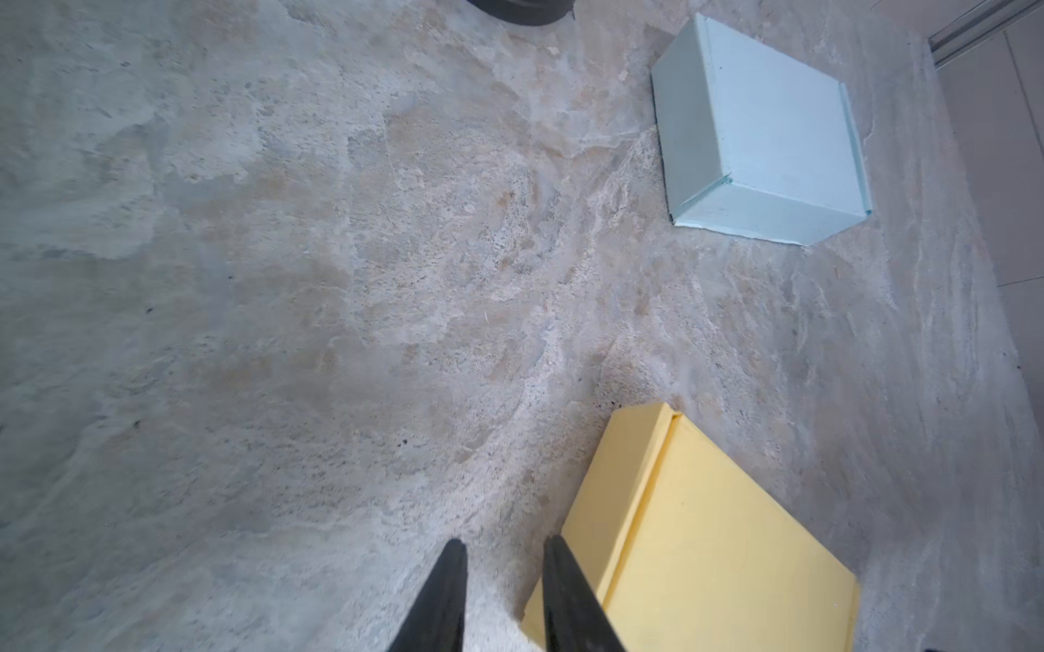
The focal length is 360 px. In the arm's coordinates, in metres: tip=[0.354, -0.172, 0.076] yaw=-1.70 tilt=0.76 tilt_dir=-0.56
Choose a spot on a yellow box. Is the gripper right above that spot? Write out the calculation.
Yellow box: pixel (704, 569)
Going straight down, the gripper lands at: (438, 506)
Gap right in the picture ≈ 0.105 m
Gap up in the picture ≈ -0.024 m
Picture right, in the arm's axes = (cos(yaw), sin(yaw)) = (cos(-1.70), sin(-1.70)) = (-0.129, -0.992)
Picture up, in the arm's axes = (-sin(yaw), cos(yaw)) = (0.992, -0.129)
Move = gap right × picture right + gap up × picture up = 0.105 × (-0.129, -0.992) + (-0.024) × (0.992, -0.129) = (-0.037, -0.101) m
Target = tip + move = (0.354, -0.172) + (-0.037, -0.101) = (0.317, -0.273) m
Distance to move = √((-0.037)² + (-0.101)²) = 0.108 m
Lined up (within 0.02 m)? 0.108 ≥ 0.02, so no
